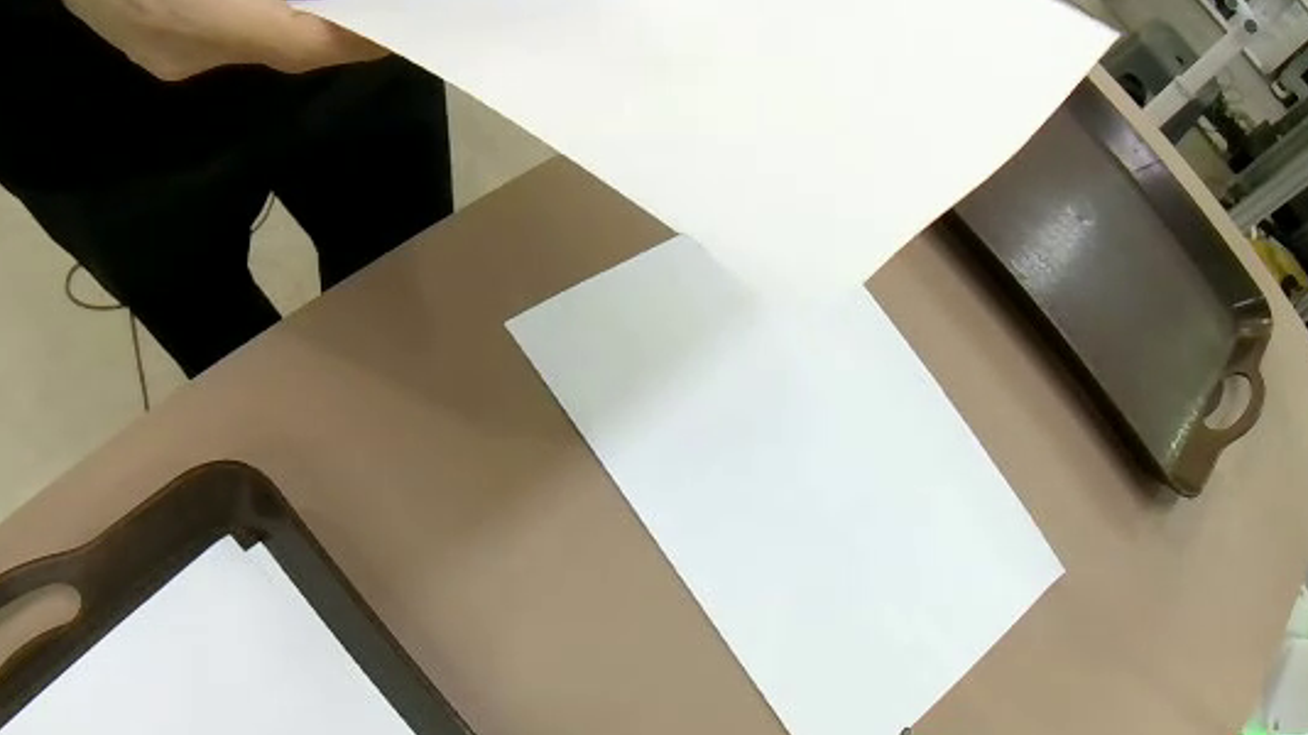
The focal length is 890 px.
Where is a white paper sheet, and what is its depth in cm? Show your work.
Pixel: (772, 427)
Edge pixels: (649, 251), (952, 685)
Size in the image = √((952 - 649)² + (685 - 251)²) = 529 px
Physical size ≈ 29.6 cm
Depth = focal length · physical size / size in the image = 890 · 29.6 / 529 = 49.8 cm
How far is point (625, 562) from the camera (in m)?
0.429
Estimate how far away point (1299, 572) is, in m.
0.569
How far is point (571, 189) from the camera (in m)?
0.487
